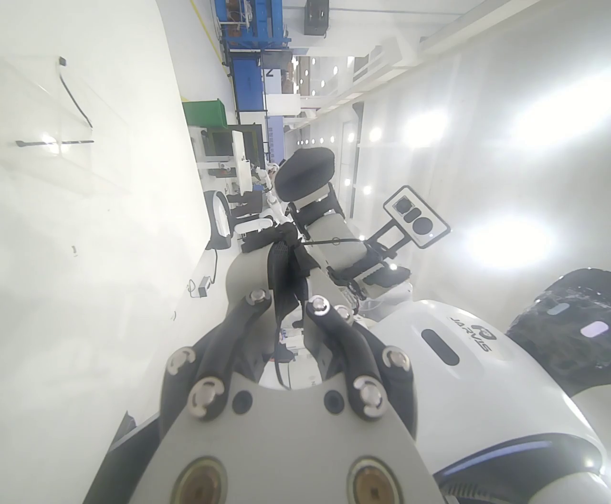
Depth comparison of pixel (209, 289) and pixel (497, 153): the farther is pixel (497, 153).
The camera is separated from pixel (516, 213) by 357 cm.
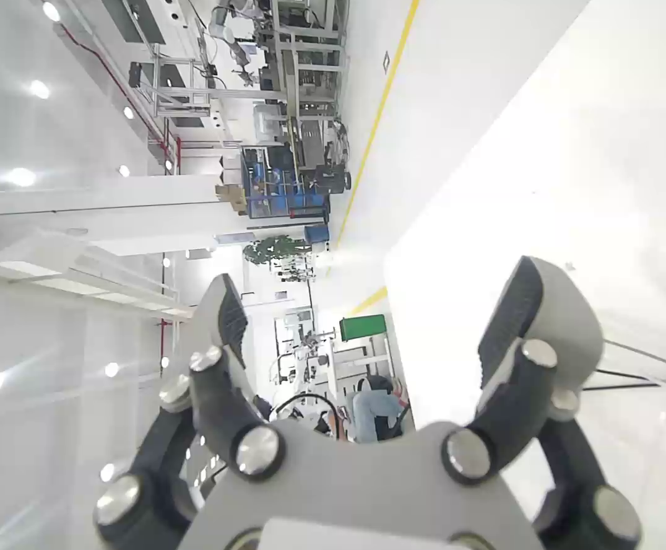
Depth comparison of pixel (557, 432) and pixel (112, 290): the farther is pixel (112, 290).
The camera is separated from pixel (234, 267) by 708 cm.
